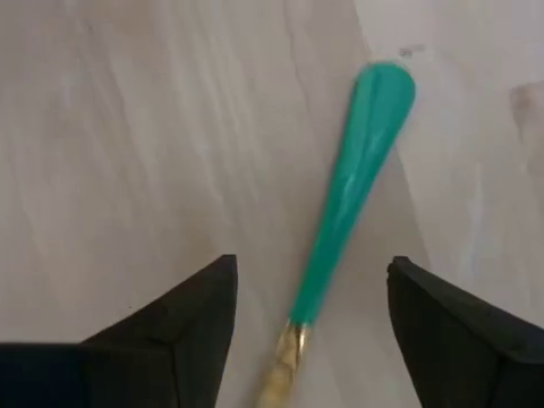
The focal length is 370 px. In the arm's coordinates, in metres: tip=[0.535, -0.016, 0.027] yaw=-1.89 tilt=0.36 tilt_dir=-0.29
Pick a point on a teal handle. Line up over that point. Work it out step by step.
Teal handle: at (383, 94)
Spot straight below the gripper: (308, 255)
Error right in the image ≈ 0.027 m
Error up in the image ≈ 0.058 m
Image right, in the arm's axes = (cos(yaw), sin(yaw)) = (cos(-1.89), sin(-1.89)) = (-0.314, -0.949)
Image up, in the arm's axes = (-sin(yaw), cos(yaw)) = (0.949, -0.314)
Move = error right · image right + error up · image up = 0.027 · (-0.314, -0.949) + 0.058 · (0.949, -0.314) = (0.047, -0.044) m
Target = tip + move = (0.535, -0.016) + (0.047, -0.044) = (0.582, -0.060) m
Length of the move = √(0.047² + (-0.044)²) = 0.064 m
Lined up before the move (within 0.02 m)? 0.064 ≥ 0.02, so no
